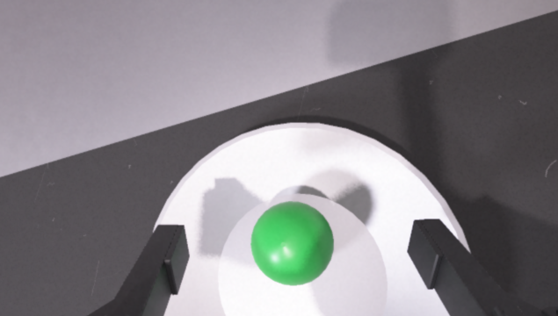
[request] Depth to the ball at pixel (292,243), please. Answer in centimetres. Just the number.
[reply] 14.7
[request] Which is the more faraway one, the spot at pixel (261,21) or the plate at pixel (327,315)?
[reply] spot at pixel (261,21)
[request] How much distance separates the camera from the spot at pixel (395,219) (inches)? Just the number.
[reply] 6.8
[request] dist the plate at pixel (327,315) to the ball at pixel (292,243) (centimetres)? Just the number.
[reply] 6.0
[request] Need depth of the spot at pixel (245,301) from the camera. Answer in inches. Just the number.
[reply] 7.4
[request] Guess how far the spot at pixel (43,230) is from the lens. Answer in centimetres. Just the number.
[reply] 23.5
